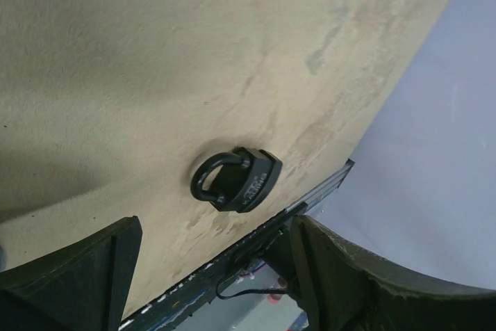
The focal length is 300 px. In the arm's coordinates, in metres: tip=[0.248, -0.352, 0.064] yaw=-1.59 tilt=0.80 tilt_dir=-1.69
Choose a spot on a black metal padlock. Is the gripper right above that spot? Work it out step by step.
Black metal padlock: pixel (245, 181)
Spot straight below the gripper: (151, 162)
Offset right in the picture ≈ 0.056 m
Offset up in the picture ≈ -0.050 m
Picture right, in the arm's axes = (cos(yaw), sin(yaw)) = (cos(-1.59), sin(-1.59)) = (-0.019, -1.000)
Picture up, in the arm's axes = (-sin(yaw), cos(yaw)) = (1.000, -0.019)
Move = offset right × picture right + offset up × picture up = 0.056 × (-0.019, -1.000) + (-0.050) × (1.000, -0.019) = (-0.051, -0.055) m
Goal = tip + move = (0.248, -0.352) + (-0.051, -0.055) = (0.197, -0.407) m
Distance to move = √((-0.051)² + (-0.055)²) = 0.075 m
Lined up (within 0.02 m)? 0.075 ≥ 0.02, so no
